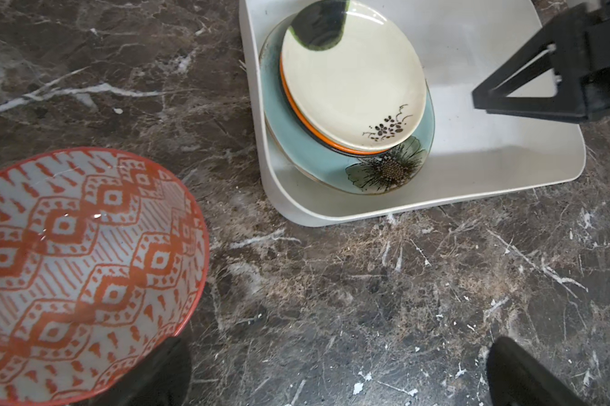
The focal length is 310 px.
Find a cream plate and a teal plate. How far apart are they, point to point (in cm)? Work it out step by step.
Cream plate: at (352, 70), depth: about 31.1 cm
Teal plate: at (379, 174), depth: about 31.2 cm
Difference in the image plane: about 10.3 cm
Depth difference = 31.2 - 31.1 = 0.1 cm
Total distance = sqrt(difference in the image plane^2 + depth difference^2) = sqrt(10.3^2 + 0.1^2) = 10.3 cm
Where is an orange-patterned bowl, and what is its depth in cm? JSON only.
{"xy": [61, 268], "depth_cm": 18.5}
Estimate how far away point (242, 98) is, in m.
0.298
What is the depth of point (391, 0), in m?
0.378
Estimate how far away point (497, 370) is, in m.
0.090
